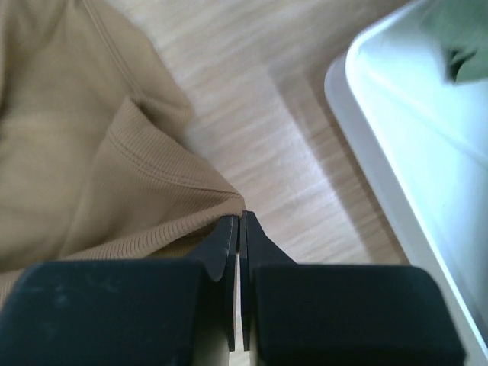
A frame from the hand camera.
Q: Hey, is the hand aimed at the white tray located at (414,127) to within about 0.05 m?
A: no
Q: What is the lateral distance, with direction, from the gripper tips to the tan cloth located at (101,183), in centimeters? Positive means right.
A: -8.9
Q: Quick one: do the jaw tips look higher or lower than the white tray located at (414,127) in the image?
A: lower
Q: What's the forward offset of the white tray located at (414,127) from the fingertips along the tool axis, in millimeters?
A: 47
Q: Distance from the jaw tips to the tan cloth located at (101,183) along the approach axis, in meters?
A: 0.039
